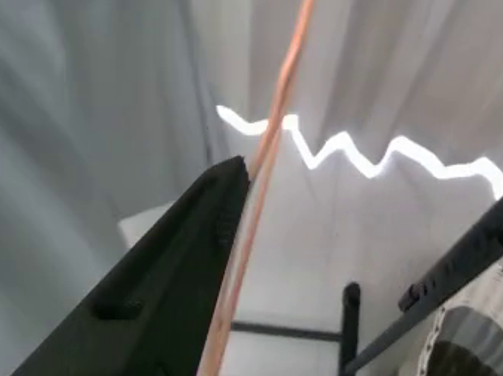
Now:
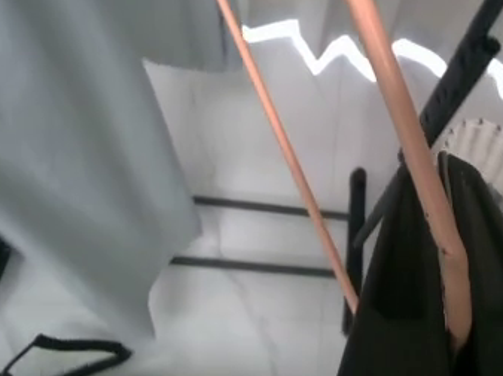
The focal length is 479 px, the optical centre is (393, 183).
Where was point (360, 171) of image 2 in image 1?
[355, 286]
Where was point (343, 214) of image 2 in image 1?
[333, 335]
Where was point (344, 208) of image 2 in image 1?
[335, 328]
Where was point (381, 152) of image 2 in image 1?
[377, 263]
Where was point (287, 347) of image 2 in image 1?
out of view
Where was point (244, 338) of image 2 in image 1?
out of view
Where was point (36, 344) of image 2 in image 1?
out of view
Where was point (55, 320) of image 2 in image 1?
out of view
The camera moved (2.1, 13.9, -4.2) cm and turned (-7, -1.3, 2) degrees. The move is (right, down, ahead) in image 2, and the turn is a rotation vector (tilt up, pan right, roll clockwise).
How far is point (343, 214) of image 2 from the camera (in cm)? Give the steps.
In image 1: (333, 335)
Lens distortion: small
Without the rotation = (333, 335) rotated by (7, 1.3, -2) degrees = (350, 274)
Disparity in y = 274 - 214 = 60 px
Pixels from centre = 274 - 183 = 91 px
Depth = (focal length * move down - pixels from centre * move ahead) / disparity = (479 * 13.9 - 91 * (-4.2)) / 60 = (6658.1 - (-382.2)) / 60 = 7040.3 / 60 = 117.3 cm
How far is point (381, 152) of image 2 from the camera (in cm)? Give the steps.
In image 1: (377, 263)
Lens distortion: small
Without the rotation = (377, 263) rotated by (7, 1.3, -2) degrees = (390, 204)
Disparity in y = 204 - 152 = 52 px
Pixels from centre = 204 - 183 = 21 px
Depth = (focal length * move down - pixels from centre * move ahead) / disparity = (479 * 13.9 - 21 * (-4.2)) / 52 = (6658.1 - (-88.2)) / 52 = 6746.3 / 52 = 129.7 cm
